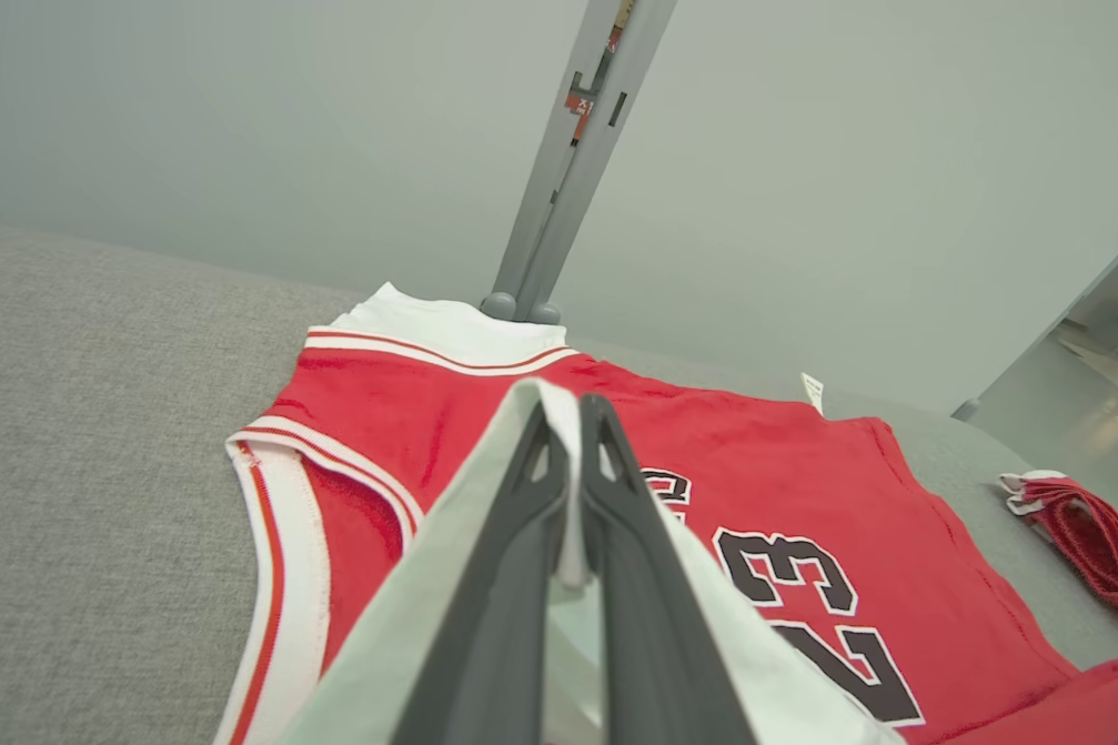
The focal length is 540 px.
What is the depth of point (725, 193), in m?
0.658
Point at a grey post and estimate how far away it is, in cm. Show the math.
Position in the image: (568, 155)
Edge pixels: (541, 143), (606, 167)
Span in pixels = sqrt((606 - 541)**2 + (167 - 143)**2) = 69 px
Real span ~ 7.8 cm
Distance = focal length * real span / span in pixels = 540 * 7.8 / 69 = 61.0 cm
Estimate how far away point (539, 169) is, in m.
0.591
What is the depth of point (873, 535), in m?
0.316
